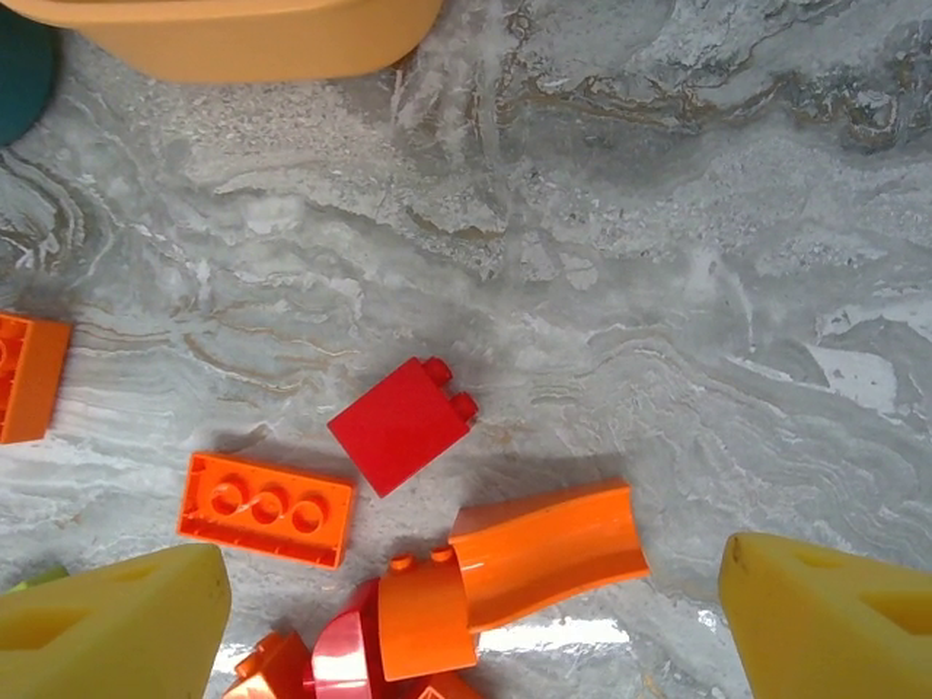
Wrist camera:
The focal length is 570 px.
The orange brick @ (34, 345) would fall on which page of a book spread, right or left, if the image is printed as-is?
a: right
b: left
b
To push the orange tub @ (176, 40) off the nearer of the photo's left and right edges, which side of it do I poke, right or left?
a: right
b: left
a
